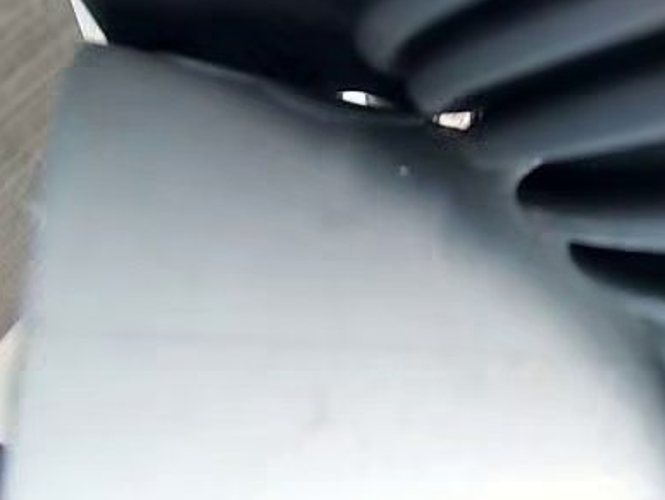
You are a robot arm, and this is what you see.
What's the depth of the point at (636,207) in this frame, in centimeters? Around 5.8 centimeters.
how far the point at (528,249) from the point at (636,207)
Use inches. Around 0.7 inches.
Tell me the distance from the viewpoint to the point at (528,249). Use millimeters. Around 73 millimeters.
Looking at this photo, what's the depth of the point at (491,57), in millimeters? Around 58 millimeters.
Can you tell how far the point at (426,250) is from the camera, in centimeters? Around 7.1 centimeters.
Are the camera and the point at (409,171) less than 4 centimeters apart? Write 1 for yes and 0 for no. 0
